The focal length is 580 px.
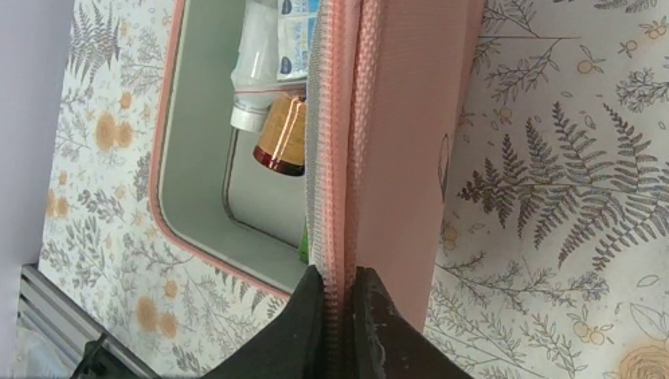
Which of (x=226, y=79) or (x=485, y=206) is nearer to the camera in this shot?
(x=485, y=206)

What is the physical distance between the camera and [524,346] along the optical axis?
0.37 metres

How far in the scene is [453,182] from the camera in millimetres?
405

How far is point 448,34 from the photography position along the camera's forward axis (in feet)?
0.55

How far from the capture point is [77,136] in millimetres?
732

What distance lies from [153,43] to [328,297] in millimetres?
572

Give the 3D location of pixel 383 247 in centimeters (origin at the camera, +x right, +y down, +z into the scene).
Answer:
(1.3, 1.5, 14.8)

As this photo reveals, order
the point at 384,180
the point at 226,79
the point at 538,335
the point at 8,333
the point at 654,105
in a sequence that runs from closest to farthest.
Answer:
the point at 384,180
the point at 654,105
the point at 538,335
the point at 226,79
the point at 8,333

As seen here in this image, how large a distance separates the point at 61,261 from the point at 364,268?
730mm

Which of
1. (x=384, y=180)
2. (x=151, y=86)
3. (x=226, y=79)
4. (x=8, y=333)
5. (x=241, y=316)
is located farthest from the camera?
(x=8, y=333)

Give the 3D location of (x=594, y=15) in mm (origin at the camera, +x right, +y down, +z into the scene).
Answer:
(156, -104, 345)

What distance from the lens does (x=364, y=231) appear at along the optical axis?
13.3 centimetres

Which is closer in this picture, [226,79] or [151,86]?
[226,79]

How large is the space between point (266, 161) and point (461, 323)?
0.617 ft

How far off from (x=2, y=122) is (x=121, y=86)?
0.21 meters

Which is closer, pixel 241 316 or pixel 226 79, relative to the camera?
pixel 226 79

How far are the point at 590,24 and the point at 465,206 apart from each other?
5.43 inches

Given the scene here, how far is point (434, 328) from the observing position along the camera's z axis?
41.5cm

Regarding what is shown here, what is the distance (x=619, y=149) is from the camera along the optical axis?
1.105 feet

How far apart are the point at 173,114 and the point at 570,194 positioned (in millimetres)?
305

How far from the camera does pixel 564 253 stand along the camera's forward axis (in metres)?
0.36

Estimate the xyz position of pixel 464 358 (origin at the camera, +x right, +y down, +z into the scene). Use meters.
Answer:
(0.091, 0.118, 0.401)

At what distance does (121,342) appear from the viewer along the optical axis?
2.218 ft
